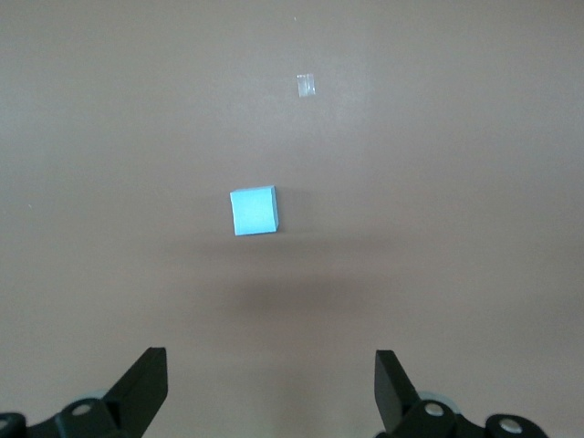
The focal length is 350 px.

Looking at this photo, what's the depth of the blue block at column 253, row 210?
19.4 in.

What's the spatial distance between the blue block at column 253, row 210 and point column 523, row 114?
16.6 in.

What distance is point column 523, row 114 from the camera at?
20.4 in.

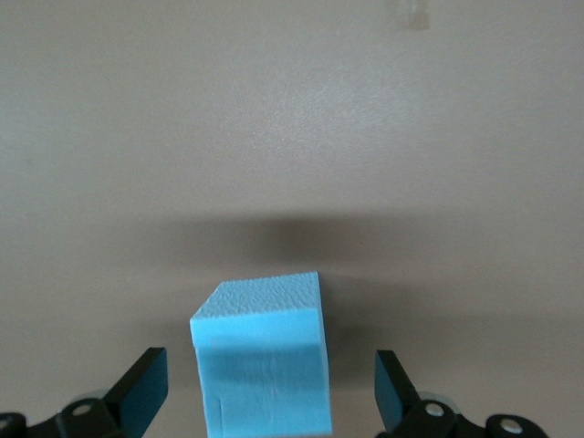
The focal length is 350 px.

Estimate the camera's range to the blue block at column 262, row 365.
5.8 in.

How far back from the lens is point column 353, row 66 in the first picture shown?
20.1 in.

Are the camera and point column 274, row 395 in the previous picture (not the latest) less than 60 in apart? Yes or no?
Yes.

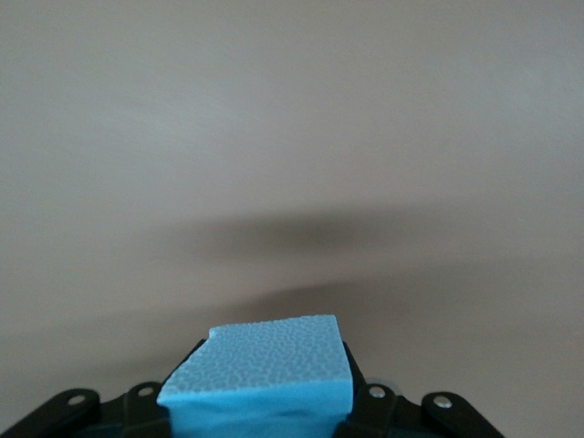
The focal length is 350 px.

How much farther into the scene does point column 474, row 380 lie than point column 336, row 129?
1.7 in.

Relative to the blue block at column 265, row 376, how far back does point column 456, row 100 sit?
5.7 in.

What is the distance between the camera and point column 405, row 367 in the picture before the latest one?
8.4 in.

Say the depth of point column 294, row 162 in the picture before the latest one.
7.8 in.

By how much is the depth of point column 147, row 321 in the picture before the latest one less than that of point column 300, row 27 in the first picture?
11.1 in.

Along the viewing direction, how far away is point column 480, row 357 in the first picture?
23.3 in.

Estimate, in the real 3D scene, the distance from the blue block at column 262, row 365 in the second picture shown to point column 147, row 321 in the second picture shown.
4.1 in.

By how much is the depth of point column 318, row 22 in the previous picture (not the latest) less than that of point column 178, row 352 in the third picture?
2.5 in.

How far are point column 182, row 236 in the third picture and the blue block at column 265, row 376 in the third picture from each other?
6.1 in.

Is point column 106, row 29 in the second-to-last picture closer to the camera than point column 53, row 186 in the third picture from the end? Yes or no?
Yes.

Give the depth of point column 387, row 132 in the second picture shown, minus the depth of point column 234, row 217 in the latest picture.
-1.9 in.

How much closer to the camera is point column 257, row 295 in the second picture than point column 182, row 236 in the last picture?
2.5 in.

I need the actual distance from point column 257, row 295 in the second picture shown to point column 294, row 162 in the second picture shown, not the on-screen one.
3.0 in.

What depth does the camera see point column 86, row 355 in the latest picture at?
9.5 in.

